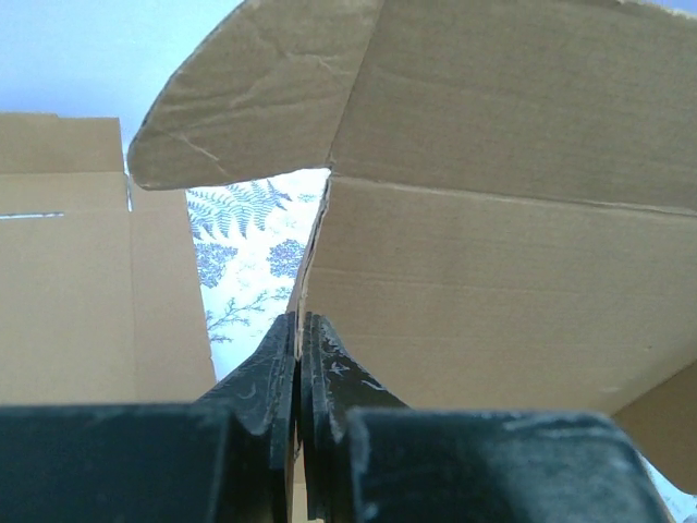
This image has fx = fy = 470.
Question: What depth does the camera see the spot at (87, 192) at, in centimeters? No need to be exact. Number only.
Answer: 46

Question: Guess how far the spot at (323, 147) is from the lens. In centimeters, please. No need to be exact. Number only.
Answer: 12

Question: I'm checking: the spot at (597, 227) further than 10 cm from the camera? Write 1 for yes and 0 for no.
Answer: 1

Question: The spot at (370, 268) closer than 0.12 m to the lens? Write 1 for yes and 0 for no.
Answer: 0

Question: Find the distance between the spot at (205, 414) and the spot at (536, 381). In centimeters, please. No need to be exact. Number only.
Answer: 24

